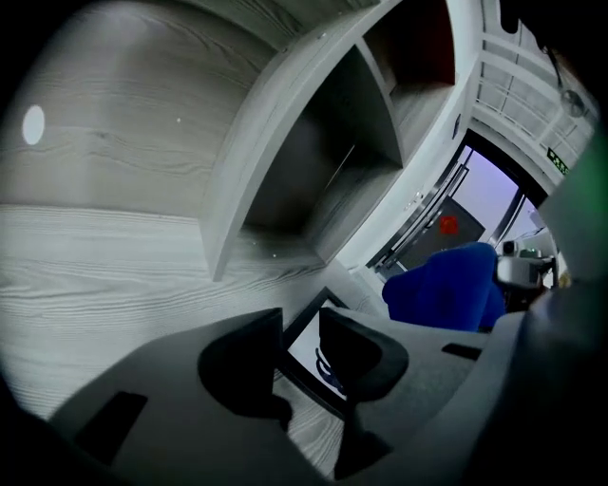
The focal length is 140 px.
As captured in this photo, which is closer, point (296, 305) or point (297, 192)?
point (296, 305)

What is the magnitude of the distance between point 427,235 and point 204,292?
319.2cm

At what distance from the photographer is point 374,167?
0.27 m

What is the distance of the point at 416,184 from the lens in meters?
0.93

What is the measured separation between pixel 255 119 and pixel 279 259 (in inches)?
8.28

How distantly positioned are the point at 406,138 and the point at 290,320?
39.6 cm

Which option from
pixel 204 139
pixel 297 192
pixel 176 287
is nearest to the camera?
pixel 176 287

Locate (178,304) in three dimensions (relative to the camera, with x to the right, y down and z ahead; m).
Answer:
(-0.121, 0.059, 0.106)

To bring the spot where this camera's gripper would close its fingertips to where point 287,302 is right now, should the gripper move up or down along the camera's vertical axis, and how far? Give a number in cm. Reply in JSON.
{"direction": "down", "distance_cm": 2.9}

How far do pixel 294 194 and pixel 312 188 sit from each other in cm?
4.7

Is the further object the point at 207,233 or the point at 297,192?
the point at 297,192

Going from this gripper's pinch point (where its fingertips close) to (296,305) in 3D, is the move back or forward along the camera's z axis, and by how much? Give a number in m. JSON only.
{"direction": "forward", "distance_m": 0.084}

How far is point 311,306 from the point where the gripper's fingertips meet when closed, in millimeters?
89

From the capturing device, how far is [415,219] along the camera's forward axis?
73.87 inches

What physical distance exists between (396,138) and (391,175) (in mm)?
103

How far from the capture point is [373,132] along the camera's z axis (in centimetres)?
18.5

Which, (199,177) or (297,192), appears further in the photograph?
(297,192)

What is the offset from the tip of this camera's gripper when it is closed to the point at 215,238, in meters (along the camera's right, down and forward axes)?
(-0.103, -0.058, 0.031)

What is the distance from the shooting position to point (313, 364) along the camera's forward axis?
123mm

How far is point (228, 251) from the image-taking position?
13.1cm

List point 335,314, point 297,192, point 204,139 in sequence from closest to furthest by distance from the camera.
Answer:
1. point 335,314
2. point 204,139
3. point 297,192

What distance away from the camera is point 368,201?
28.1cm

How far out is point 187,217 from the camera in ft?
0.65

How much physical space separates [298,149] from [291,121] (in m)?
0.18

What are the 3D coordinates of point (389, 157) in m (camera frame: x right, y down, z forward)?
(0.169, -0.168, 0.230)

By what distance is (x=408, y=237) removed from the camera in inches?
86.78

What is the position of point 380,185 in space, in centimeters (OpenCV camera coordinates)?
(15.9, -11.8, 26.3)
